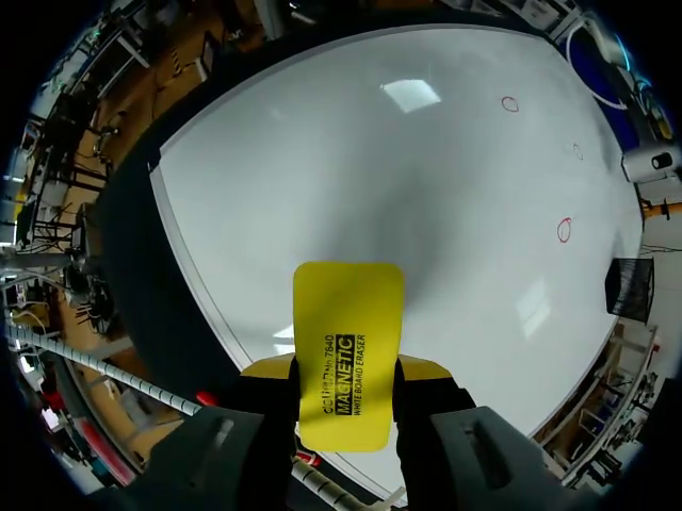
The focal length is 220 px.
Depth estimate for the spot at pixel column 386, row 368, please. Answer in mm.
Roughly 87 mm
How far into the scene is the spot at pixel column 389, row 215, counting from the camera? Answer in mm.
Roughly 162 mm
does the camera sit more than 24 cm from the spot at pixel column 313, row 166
No
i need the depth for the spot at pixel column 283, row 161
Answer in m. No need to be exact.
Roughly 0.16 m
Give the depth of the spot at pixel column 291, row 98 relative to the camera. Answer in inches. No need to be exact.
Roughly 6 in
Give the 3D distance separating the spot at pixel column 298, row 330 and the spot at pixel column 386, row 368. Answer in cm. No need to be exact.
Roughly 4 cm
